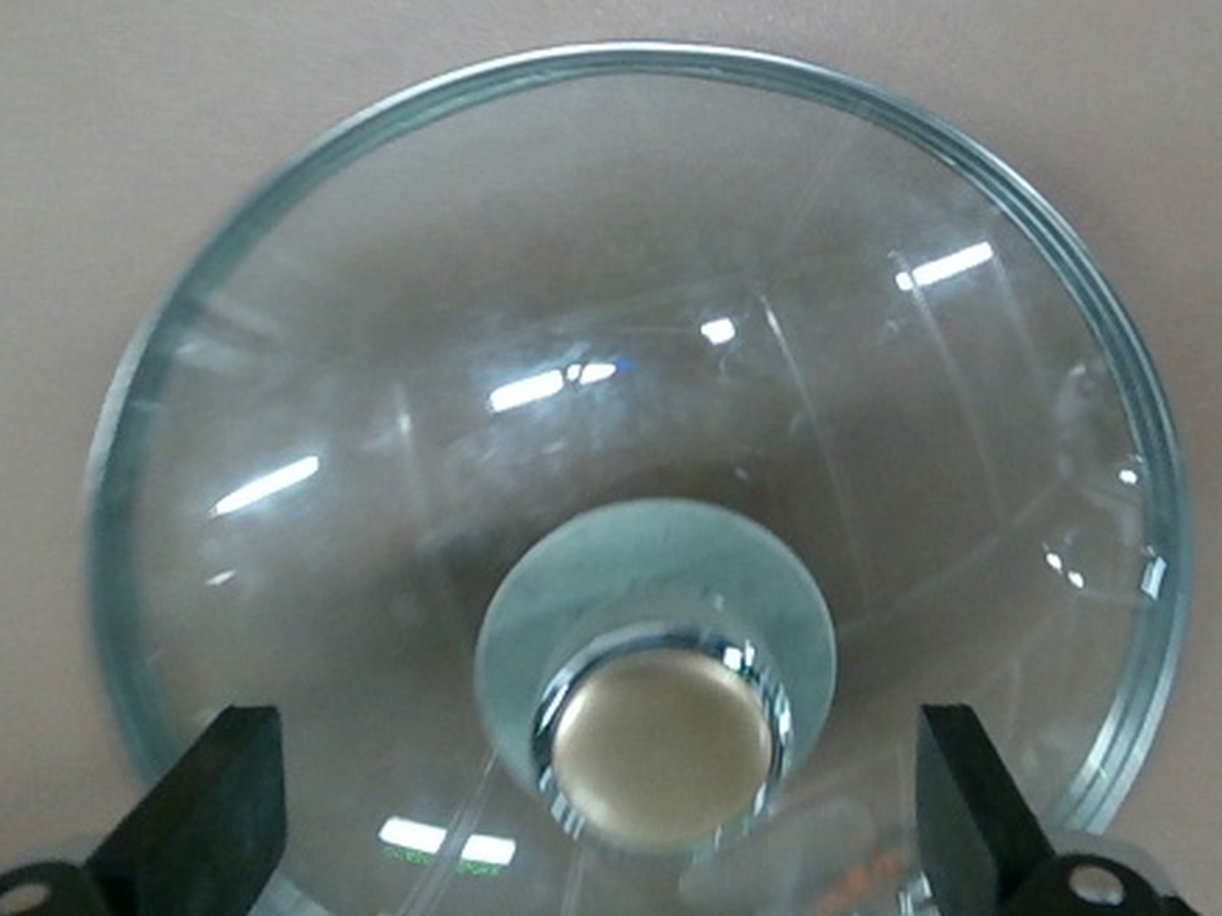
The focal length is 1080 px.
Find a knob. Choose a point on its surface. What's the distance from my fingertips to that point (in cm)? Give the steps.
Where the fingertips would meet: pixel (603, 732), depth ≈ 16.4 cm
Knob: pixel (663, 747), depth ≈ 17.8 cm
Forward = object depth - fingertip depth = 17.8 - 16.4 = 1.4 cm
Right of the fingertips ≈ 0.9 cm
Down from the fingertips ≈ 0.8 cm
Total distance = sqrt(forward^2 + right^2 + down^2) = sqrt(1.4^2 + 0.9^2 + 0.8^2) = 1.8 cm
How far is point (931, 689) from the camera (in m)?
0.24
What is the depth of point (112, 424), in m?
0.23
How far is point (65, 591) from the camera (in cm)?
23.6
